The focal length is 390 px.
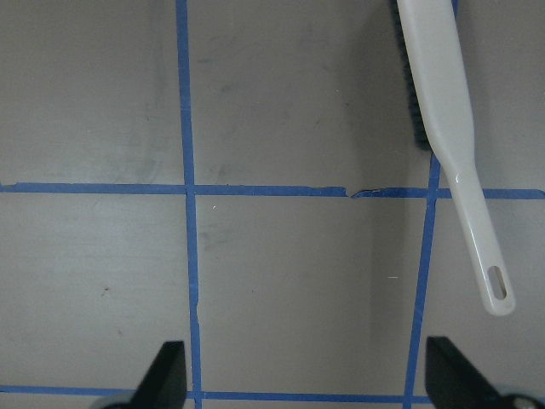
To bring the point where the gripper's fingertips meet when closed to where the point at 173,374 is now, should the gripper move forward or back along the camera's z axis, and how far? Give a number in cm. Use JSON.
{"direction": "back", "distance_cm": 3.2}

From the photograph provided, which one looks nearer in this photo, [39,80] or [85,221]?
[39,80]

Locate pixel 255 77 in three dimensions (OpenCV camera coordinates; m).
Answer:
(-0.021, -0.115, 0.365)

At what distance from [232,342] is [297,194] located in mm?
181

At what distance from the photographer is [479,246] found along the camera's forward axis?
0.320m

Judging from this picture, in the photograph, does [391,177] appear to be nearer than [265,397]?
Yes

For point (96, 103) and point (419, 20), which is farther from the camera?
point (96, 103)

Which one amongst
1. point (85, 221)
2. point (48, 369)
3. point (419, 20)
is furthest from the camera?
point (48, 369)

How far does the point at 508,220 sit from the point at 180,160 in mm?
332

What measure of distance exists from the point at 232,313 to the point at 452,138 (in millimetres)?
277

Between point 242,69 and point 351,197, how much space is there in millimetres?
161

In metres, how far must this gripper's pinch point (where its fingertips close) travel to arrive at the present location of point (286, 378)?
0.316

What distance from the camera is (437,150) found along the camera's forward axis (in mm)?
329

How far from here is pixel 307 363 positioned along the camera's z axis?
43.8 centimetres

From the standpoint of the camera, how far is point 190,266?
0.412 metres

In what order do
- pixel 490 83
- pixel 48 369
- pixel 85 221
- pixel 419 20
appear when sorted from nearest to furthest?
pixel 419 20, pixel 490 83, pixel 85 221, pixel 48 369

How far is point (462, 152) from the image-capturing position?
0.325m

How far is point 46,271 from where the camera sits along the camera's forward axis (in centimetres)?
41.6

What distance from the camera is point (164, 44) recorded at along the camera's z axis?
359 millimetres

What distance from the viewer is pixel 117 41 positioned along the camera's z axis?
35.9 cm

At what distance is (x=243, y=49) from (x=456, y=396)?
1.055ft

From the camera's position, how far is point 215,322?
428mm

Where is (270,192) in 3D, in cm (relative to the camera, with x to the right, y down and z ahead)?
(-0.7, -1.0, 39.1)

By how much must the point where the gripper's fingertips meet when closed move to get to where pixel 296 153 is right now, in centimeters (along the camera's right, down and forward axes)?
(0.8, -10.7, 22.2)

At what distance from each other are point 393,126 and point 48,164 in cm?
33.8

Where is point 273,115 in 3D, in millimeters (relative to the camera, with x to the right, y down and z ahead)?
(-4, -82, 373)

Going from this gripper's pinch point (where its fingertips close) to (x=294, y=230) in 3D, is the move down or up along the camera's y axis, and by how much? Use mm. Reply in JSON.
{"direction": "up", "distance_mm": 31}
